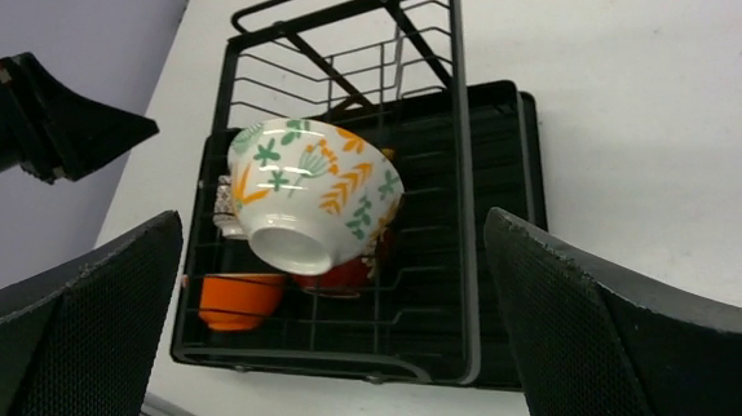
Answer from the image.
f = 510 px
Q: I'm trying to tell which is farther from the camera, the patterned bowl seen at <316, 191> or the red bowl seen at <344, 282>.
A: The red bowl sits farther back.
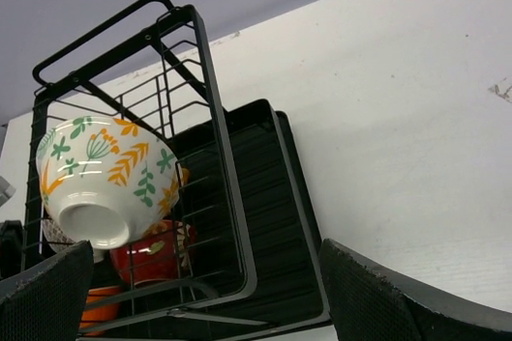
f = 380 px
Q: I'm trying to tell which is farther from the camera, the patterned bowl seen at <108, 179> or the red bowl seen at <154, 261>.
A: The red bowl sits farther back.
